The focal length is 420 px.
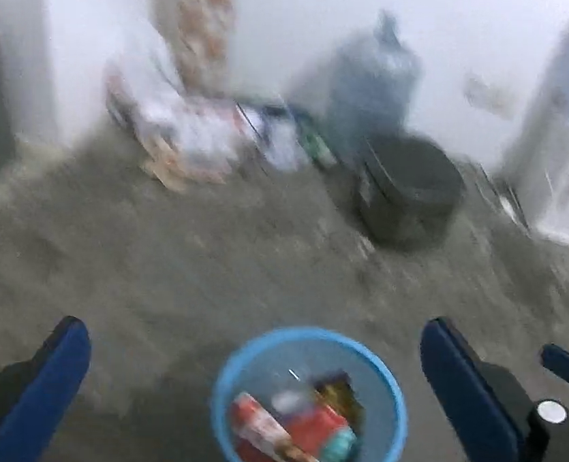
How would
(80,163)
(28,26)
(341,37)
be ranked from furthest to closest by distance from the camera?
(341,37), (80,163), (28,26)

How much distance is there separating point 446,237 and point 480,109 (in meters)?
0.49

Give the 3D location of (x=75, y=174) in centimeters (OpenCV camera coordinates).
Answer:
(-57.9, -15.4, 105.6)

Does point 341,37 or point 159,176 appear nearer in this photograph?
point 159,176

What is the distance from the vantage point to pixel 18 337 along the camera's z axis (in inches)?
27.09

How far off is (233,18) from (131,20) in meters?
0.34

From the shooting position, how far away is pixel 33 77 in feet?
3.18

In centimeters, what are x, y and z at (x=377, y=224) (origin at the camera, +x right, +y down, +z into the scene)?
(23.4, -1.6, 104.4)

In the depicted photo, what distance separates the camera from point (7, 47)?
3.004 feet

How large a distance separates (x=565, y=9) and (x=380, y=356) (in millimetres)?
1189

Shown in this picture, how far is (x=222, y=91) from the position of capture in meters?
1.42

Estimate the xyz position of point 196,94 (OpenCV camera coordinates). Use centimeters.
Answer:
(-29.1, -45.6, 133.2)

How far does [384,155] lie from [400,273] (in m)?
0.29

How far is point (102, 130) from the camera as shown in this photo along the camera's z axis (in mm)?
1228

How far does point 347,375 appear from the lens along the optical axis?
1.954ft

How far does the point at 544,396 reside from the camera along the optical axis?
0.79 metres

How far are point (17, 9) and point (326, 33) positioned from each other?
3.077 feet

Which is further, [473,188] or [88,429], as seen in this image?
[473,188]

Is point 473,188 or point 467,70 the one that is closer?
point 467,70

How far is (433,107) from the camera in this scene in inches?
52.00

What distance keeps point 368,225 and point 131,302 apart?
24.13 inches

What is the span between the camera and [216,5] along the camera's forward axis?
1161 millimetres

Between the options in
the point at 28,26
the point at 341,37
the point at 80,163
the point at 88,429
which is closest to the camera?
the point at 88,429
